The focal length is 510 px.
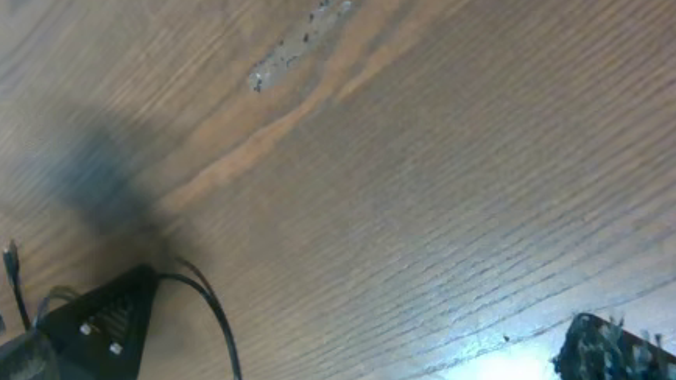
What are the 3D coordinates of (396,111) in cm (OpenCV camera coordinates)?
(3.2, -4.4, 28.7)

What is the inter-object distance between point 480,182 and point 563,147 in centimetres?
4.2

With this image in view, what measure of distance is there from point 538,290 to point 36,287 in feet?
1.32

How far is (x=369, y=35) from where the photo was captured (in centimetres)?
28.9

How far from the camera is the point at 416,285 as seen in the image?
292mm

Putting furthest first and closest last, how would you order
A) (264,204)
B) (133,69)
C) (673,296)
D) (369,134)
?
(133,69) > (264,204) > (369,134) > (673,296)

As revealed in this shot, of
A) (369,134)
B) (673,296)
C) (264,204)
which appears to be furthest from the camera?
(264,204)

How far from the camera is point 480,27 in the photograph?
266 millimetres

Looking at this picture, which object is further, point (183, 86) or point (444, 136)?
point (183, 86)

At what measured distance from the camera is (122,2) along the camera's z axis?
357 millimetres

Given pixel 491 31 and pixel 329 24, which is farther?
pixel 329 24

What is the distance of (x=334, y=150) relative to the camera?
0.30 meters

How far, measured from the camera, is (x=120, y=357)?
292mm

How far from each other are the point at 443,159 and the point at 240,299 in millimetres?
165

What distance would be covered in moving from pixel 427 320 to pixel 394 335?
0.074 ft

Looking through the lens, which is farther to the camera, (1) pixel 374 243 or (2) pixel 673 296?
(1) pixel 374 243

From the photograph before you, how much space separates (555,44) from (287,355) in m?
0.24

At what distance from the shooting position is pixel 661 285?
9.72 inches

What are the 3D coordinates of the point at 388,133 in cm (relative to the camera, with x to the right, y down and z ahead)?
(2.8, -3.2, 29.0)

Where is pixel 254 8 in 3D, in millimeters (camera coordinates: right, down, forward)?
(-53, -114, 315)

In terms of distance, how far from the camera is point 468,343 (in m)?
0.28

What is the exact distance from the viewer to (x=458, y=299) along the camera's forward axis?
11.16 inches

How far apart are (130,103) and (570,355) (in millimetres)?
345
